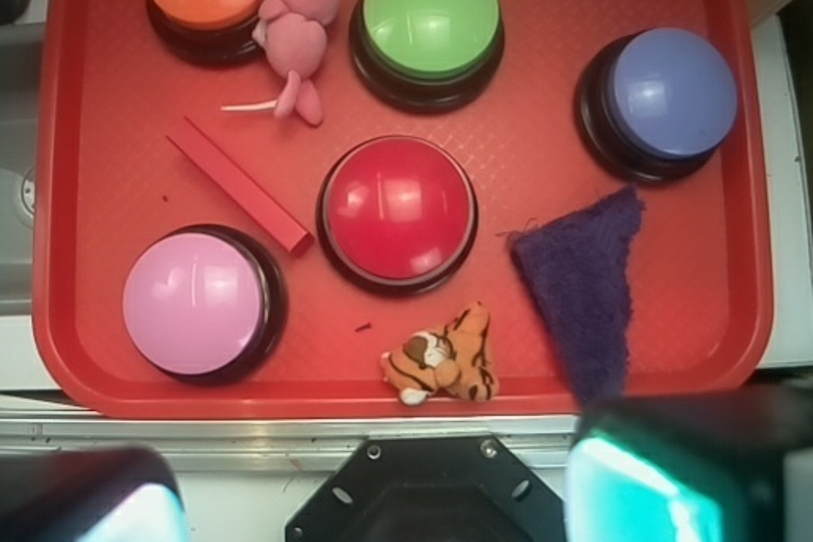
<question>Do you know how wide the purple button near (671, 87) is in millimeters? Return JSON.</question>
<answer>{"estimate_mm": 71}</answer>
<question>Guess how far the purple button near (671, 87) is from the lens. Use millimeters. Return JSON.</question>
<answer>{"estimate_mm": 265}</answer>
